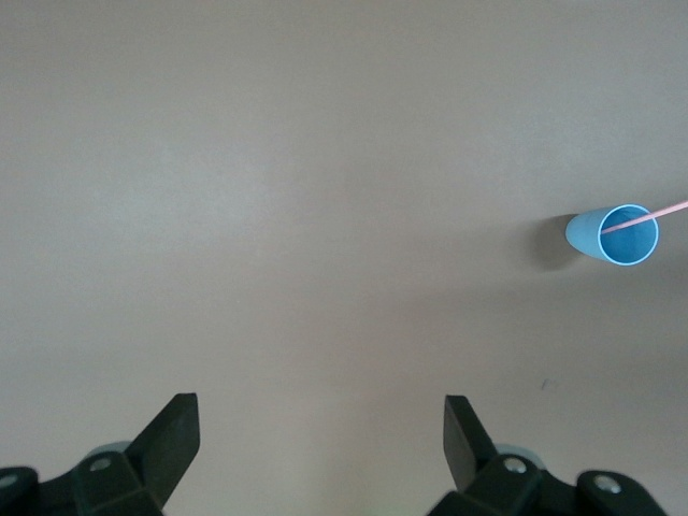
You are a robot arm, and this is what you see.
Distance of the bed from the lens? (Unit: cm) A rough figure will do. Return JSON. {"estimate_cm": null}
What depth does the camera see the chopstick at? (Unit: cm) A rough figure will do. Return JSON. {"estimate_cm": 53}
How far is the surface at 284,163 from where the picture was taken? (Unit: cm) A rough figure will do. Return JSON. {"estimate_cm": 61}
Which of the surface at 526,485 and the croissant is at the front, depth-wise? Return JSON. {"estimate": null}
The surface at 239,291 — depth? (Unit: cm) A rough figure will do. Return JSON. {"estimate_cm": 64}
